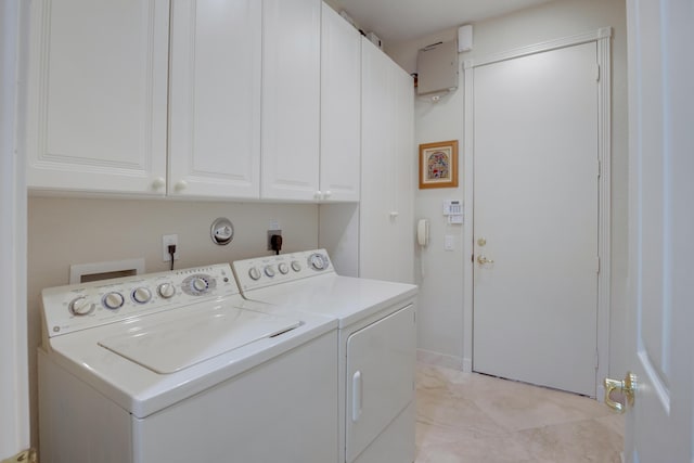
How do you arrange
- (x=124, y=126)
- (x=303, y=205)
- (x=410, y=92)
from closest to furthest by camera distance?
1. (x=124, y=126)
2. (x=303, y=205)
3. (x=410, y=92)

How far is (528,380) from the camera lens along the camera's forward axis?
8.33ft

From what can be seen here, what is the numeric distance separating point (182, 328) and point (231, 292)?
0.37 m

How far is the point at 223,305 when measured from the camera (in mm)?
1394

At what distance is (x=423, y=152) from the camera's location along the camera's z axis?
9.50 ft

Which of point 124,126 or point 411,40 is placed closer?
point 124,126

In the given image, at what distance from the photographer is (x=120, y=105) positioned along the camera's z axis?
1.02 metres

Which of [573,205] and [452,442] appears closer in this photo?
[452,442]

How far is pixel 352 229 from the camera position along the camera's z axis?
215cm

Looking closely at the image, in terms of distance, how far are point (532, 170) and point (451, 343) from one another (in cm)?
150

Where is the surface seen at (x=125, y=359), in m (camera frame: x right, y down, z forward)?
(-0.57, 0.33, 0.88)

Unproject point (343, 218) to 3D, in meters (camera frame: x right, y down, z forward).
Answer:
(-0.02, -0.08, 2.20)

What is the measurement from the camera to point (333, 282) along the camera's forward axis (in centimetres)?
189

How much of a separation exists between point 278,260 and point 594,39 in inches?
99.4

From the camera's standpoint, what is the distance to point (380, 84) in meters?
2.33

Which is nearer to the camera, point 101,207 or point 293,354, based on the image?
point 293,354

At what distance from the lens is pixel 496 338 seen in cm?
265

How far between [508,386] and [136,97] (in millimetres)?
2830

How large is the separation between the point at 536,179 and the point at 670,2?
2169mm

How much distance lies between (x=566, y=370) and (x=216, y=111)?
275 centimetres

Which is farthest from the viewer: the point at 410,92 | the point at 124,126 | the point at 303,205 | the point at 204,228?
the point at 410,92

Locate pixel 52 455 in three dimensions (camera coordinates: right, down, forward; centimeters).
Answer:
(-87, 66, 100)

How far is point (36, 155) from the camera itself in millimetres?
854
